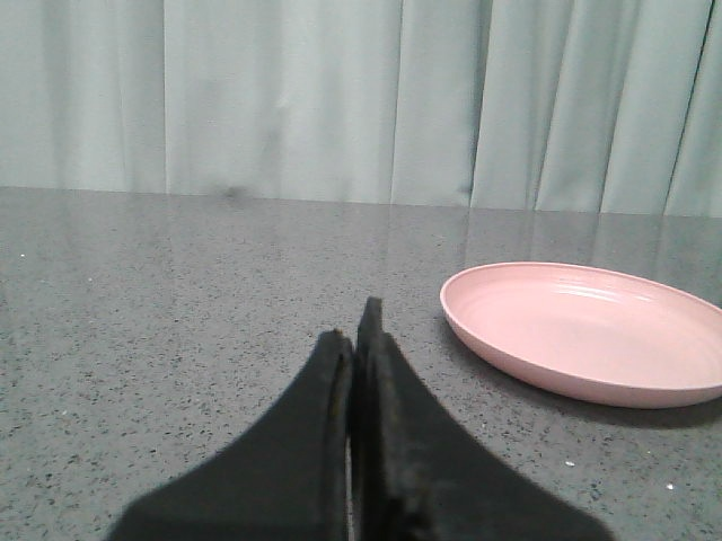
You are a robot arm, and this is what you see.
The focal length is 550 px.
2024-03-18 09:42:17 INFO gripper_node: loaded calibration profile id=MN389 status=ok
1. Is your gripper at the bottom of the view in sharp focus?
No, the dark gripper at the bottom looks blurry.
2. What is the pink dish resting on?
The pink dish is resting on the speckled grey surface.
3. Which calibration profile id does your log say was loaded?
The log says calibration profile MN389 was loaded.
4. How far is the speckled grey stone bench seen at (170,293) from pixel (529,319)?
28.0 cm
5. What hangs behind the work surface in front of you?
A pale, whitish curtain with vertical folds hangs behind the surface.
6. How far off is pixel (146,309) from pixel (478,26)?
55.2 cm
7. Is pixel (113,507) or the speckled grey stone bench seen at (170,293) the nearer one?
Pixel (113,507)
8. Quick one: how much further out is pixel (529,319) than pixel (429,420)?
33.3 cm
